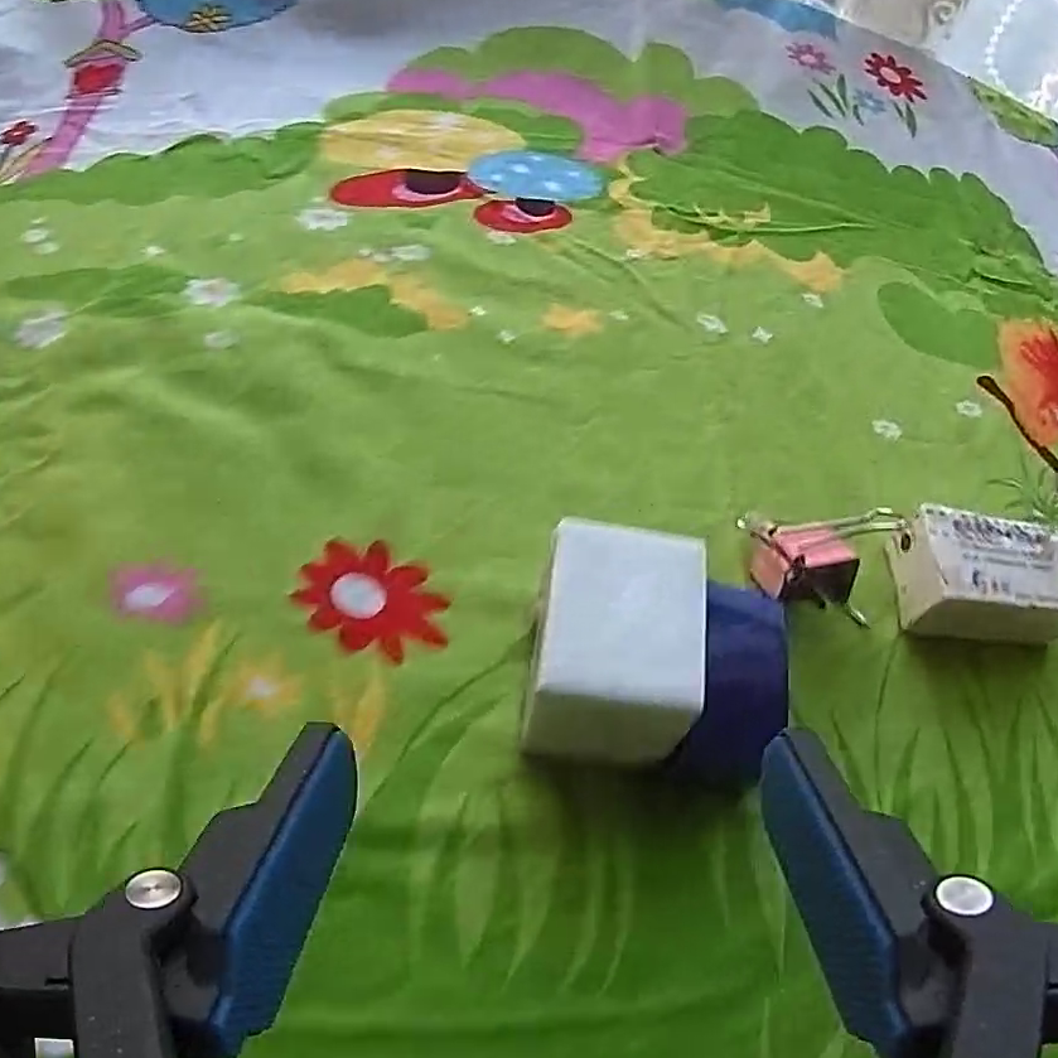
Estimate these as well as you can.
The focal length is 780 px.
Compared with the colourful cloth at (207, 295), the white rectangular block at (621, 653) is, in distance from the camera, closer.
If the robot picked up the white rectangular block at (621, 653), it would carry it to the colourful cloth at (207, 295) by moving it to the left in the frame.
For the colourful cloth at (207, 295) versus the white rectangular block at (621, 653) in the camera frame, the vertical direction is up.
